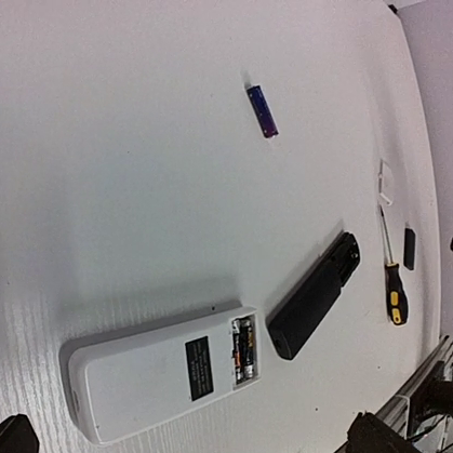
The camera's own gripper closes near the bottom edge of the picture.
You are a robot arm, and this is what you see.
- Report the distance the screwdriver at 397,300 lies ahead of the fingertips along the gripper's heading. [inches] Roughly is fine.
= 11
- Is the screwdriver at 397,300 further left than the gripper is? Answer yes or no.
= No.
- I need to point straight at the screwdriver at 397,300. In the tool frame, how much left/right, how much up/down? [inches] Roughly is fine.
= right 10, down 6
